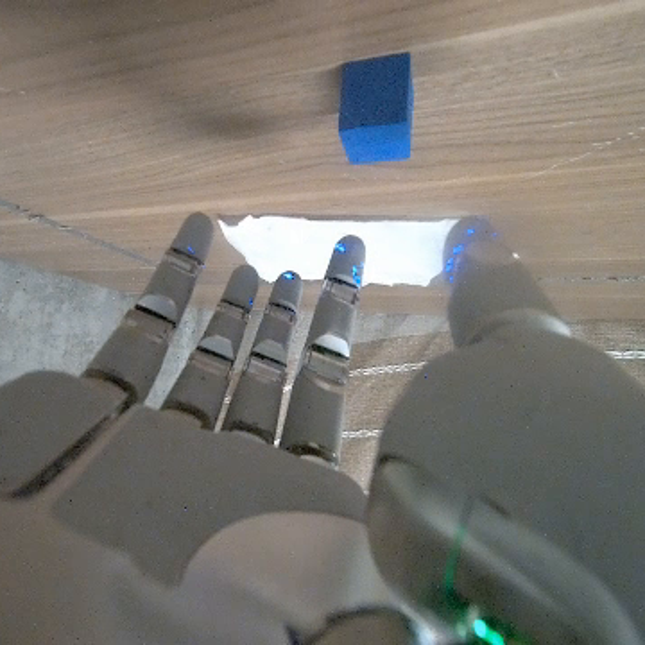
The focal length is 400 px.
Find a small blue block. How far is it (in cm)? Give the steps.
Pixel: (375, 115)
Endpoints: (341, 108), (411, 108)
Size in pixels = 411 − 341 = 70 px
True size ≈ 2.5 cm
Distance from the camera = focal length × true size / size in pixels = 400 × 2.5 / 70 = 14.3 cm
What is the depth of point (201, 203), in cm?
29.8
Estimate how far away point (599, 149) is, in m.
0.193
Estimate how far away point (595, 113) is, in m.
0.170
